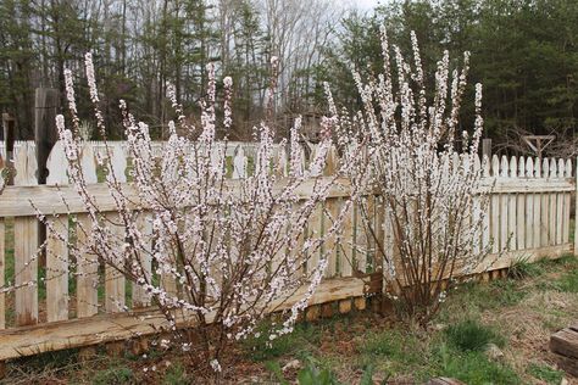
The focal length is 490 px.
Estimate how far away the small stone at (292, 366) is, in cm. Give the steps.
Opposite edges: (281, 368), (300, 363)
Physical size ≈ 11.5 cm
Apparent size = √((300 - 281)² + (368 - 363)²) = 20 px
Distance = focal length · physical size / apparent size = 490 · 11.5 / 20 = 281.8 cm
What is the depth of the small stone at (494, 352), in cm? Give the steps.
Opposite edges: (484, 351), (502, 351)
Physical size ≈ 11.5 cm
Apparent size = 502 - 484 = 18 px
Distance = focal length · physical size / apparent size = 490 · 11.5 / 18 = 313.1 cm
